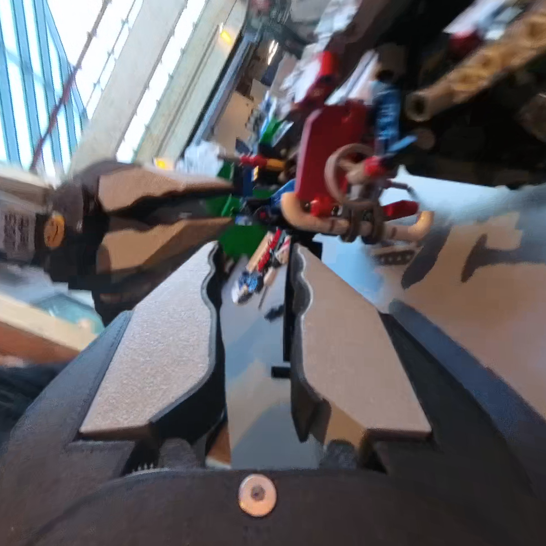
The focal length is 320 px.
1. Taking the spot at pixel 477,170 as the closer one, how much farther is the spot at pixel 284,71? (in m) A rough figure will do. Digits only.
2.99
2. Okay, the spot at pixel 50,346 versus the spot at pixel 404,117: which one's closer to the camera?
spot at pixel 404,117
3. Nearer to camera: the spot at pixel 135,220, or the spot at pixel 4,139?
spot at pixel 135,220
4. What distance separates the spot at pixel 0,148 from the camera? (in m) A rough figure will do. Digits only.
4.47
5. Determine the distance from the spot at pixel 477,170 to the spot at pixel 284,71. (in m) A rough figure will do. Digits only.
3.54
